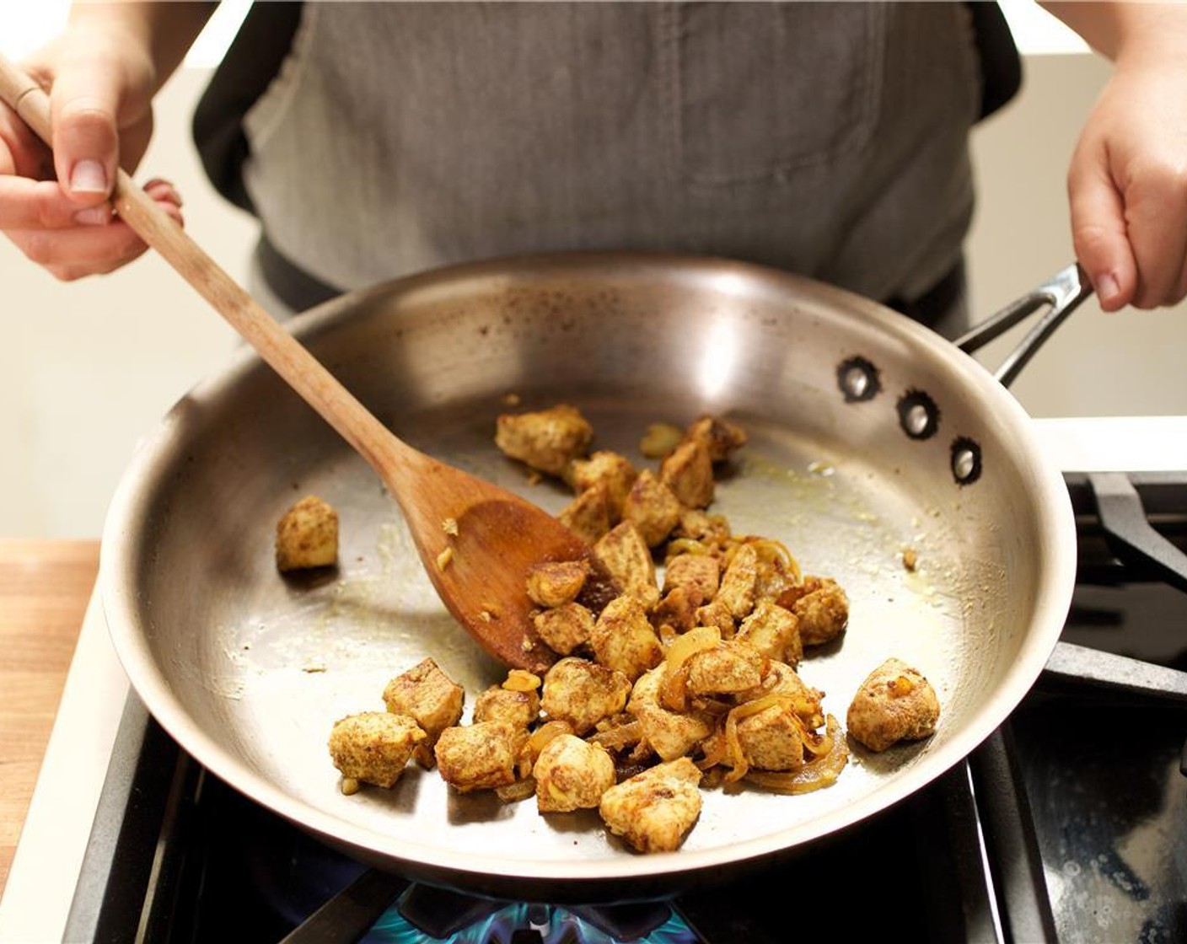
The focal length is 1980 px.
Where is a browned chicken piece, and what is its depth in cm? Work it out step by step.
Pixel: (426, 702)
Edges: (416, 665), (431, 766)
Size in pixels = √((431 − 416)² + (766 − 665)²) = 102 px
Real size ≈ 3.1 cm
Depth = focal length × real size ÷ size in pixels = 1980 × 3.1 ÷ 102 = 60.2 cm
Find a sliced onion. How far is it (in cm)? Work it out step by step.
Pixel: (812, 769)
Edges: (767, 789), (848, 746)
Size in pixels = √((848 − 767)² + (789 − 746)²) = 92 px
Real size ≈ 2.7 cm
Depth = focal length × real size ÷ size in pixels = 1980 × 2.7 ÷ 92 = 58.1 cm
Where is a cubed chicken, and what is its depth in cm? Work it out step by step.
Pixel: (893, 706)
Edges: (850, 732), (930, 683)
Size in pixels = √((930 − 850)² + (732 − 683)²) = 94 px
Real size ≈ 2.8 cm
Depth = focal length × real size ÷ size in pixels = 1980 × 2.8 ÷ 94 = 59.0 cm
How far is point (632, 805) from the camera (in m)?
0.554
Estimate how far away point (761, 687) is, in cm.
59.2
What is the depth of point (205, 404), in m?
0.680
